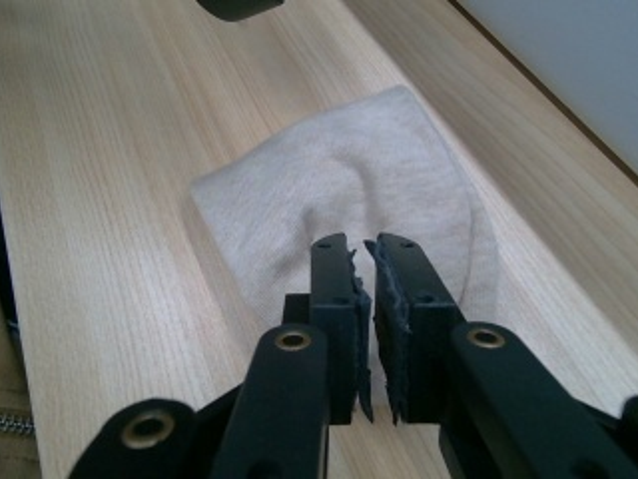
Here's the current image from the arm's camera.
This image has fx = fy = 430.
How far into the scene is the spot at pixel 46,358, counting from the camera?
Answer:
~5.6 inches.
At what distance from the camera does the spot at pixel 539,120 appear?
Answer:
~6.9 inches.
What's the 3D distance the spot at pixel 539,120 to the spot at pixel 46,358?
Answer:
~8.0 inches.
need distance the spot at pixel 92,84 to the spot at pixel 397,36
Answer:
~5.7 inches.
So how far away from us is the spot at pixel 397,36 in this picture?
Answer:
~8.0 inches.
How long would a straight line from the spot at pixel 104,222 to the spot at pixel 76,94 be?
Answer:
~2.9 inches.
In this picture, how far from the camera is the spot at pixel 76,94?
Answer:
~7.8 inches.
